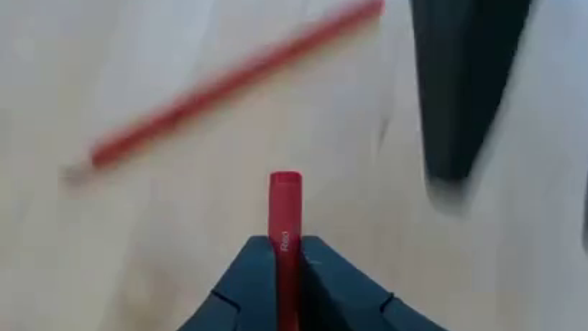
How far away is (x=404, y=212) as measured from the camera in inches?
7.44

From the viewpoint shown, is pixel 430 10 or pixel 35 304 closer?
pixel 430 10

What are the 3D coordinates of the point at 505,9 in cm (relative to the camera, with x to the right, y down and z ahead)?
(3.7, -2.8, 8.8)

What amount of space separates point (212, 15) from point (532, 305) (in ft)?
0.620

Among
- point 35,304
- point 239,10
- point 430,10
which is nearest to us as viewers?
point 430,10

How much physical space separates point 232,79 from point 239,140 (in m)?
0.033

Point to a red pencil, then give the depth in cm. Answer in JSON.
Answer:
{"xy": [283, 218], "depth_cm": 10.3}

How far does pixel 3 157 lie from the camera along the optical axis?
0.192m

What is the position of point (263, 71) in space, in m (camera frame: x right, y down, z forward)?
(-0.015, -0.044, 0.219)

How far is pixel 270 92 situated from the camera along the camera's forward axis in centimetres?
21.3

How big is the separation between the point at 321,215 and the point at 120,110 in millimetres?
102

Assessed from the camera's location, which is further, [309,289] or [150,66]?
[150,66]

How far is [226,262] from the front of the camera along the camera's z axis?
175 mm

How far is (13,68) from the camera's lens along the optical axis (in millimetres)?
214

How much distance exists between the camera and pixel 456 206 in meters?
0.191

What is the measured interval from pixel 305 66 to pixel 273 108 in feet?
0.091

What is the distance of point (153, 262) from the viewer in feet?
0.569

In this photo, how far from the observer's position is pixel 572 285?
0.179 meters
